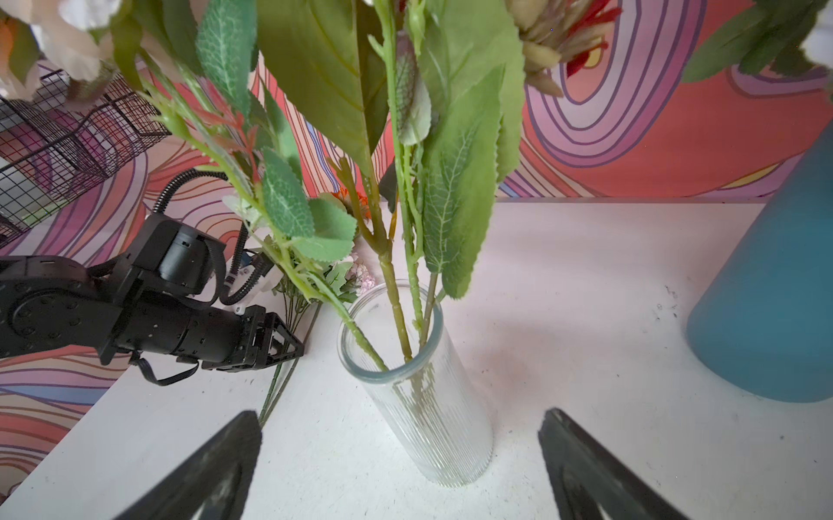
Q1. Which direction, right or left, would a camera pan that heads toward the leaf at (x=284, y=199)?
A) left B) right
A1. A) left

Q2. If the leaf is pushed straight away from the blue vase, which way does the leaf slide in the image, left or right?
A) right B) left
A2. B) left

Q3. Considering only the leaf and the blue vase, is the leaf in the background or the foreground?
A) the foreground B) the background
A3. A) the foreground

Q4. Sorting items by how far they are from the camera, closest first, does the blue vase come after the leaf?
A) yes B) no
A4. A) yes

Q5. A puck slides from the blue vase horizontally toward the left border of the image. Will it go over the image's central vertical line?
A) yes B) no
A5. A) yes

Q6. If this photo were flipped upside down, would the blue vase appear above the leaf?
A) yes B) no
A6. A) yes

